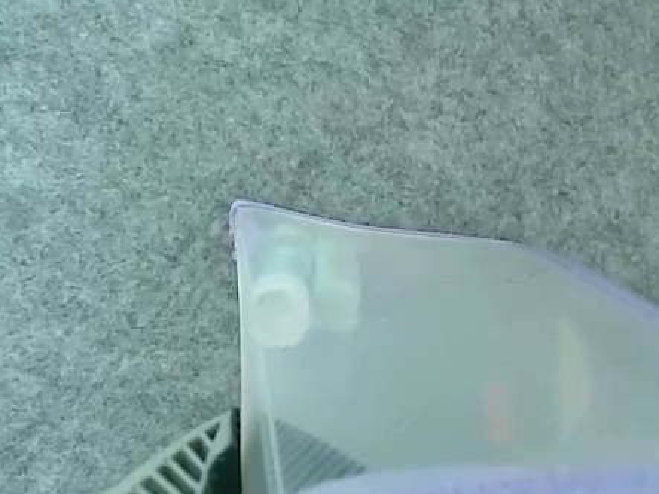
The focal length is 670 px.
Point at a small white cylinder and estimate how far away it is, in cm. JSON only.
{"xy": [280, 301], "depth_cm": 25.7}
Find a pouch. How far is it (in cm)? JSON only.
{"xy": [447, 383], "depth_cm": 26.9}
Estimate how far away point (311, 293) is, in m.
0.258
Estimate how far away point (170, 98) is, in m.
0.272
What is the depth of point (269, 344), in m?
0.255
